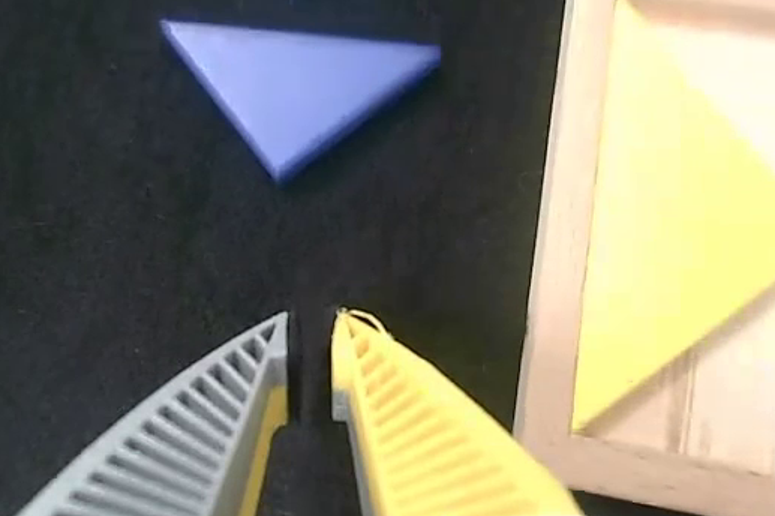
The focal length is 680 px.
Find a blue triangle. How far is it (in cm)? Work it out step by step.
Pixel: (293, 89)
Edges: (288, 175), (301, 34)
Size in pixels = sqrt((301 - 288)^2 + (175 - 34)^2) = 142 px
True size ≈ 3.3 cm
Distance = focal length * true size / size in pixels = 680 * 3.3 / 142 = 15.8 cm
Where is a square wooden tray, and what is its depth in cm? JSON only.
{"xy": [715, 434], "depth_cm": 14.1}
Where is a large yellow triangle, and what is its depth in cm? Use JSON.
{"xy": [699, 227], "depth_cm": 14.6}
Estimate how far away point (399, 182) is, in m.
0.157
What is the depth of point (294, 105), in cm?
15.3
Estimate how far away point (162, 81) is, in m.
0.165
